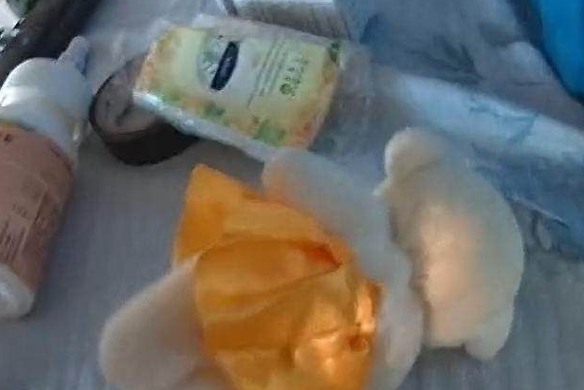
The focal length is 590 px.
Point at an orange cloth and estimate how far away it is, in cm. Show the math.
Position in the image: (313, 273)
Opposite edges: (208, 363), (334, 238)
Span in pixels = √((334 - 208)² + (363 - 238)²) = 177 px
Real span ≈ 3.9 cm
Distance = focal length × real span / span in pixels = 590 × 3.9 / 177 = 13.0 cm
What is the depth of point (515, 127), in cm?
19.0
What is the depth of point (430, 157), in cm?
14.4
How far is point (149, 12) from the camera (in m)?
0.298
